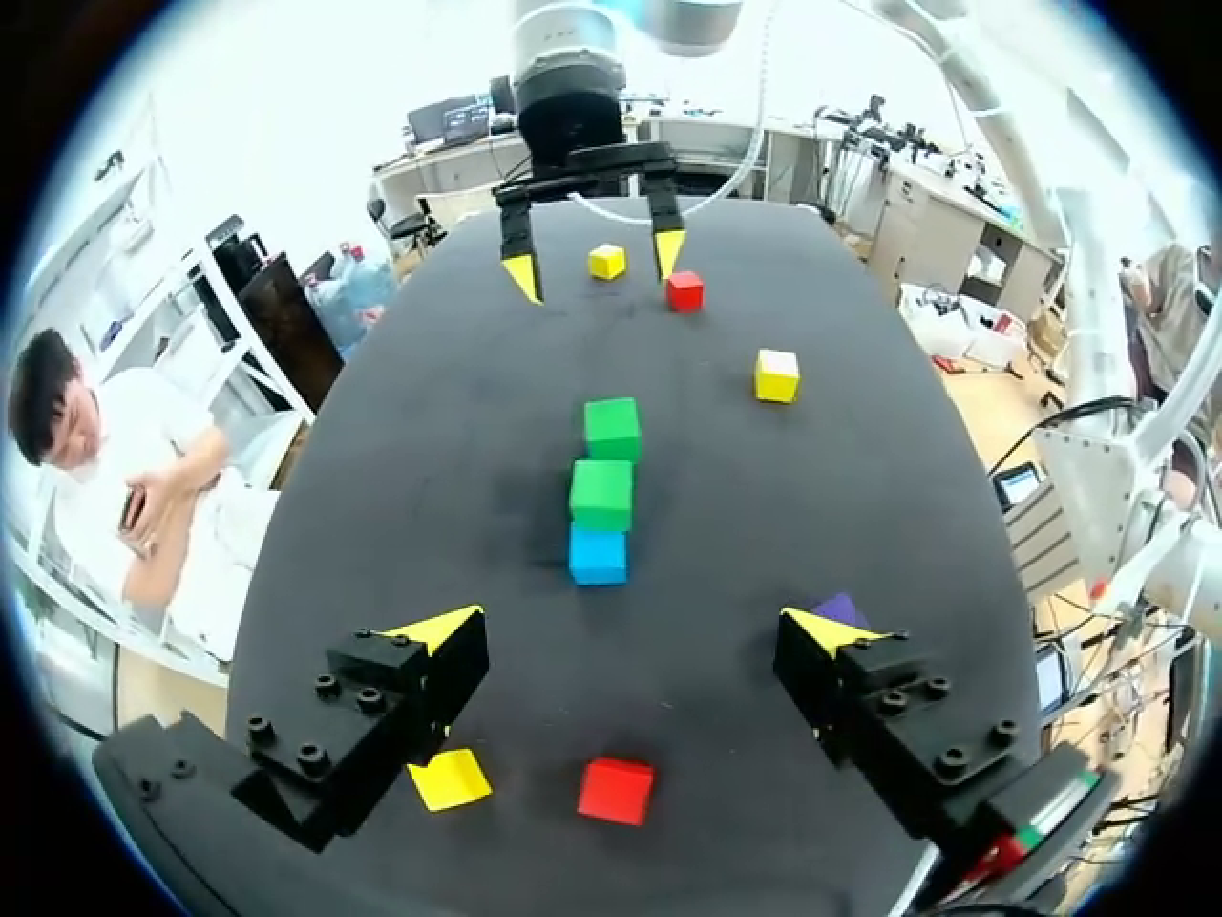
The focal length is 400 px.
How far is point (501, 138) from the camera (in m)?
1.66
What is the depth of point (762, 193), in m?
2.23
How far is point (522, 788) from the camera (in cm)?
16.9
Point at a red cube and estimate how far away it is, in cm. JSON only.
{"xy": [617, 788], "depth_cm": 14.9}
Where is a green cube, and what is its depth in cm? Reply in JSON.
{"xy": [600, 495], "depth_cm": 21.0}
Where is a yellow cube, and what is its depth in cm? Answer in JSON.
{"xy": [778, 377], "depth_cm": 29.9}
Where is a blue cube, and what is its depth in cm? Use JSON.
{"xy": [596, 553], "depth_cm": 22.1}
